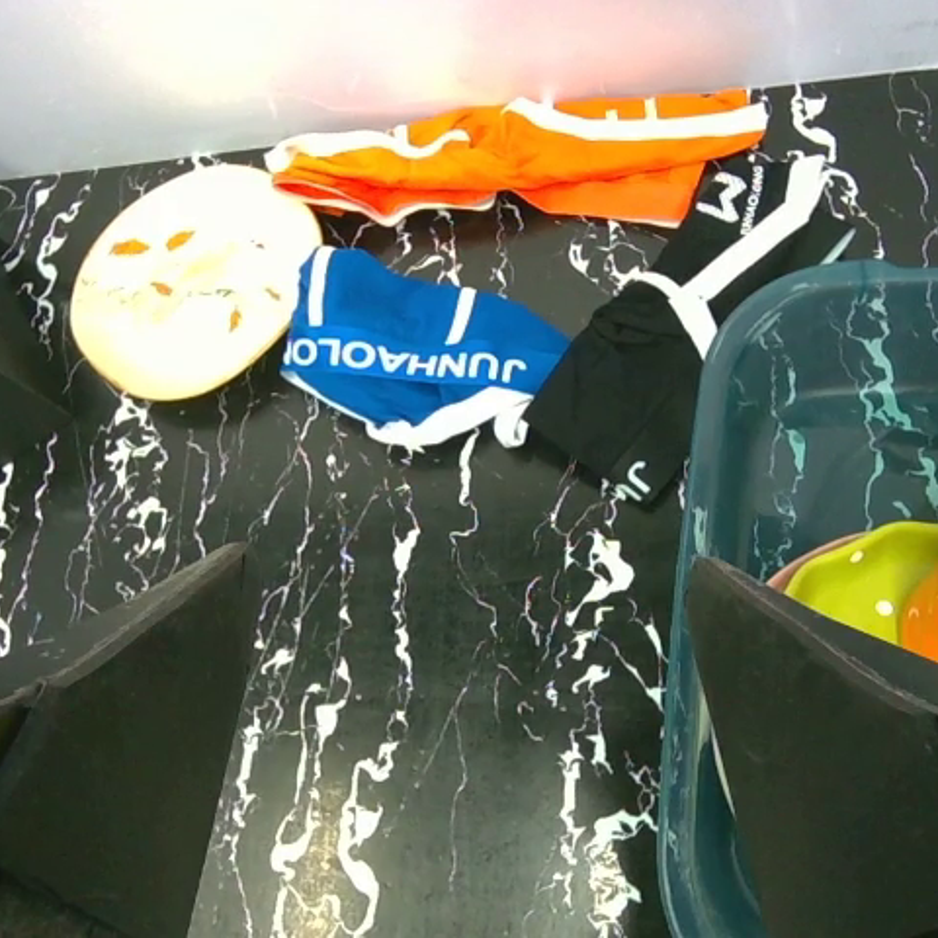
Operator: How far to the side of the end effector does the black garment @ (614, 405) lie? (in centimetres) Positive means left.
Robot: -8.7
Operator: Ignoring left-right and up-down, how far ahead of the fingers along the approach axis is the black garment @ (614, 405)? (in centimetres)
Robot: 24.3
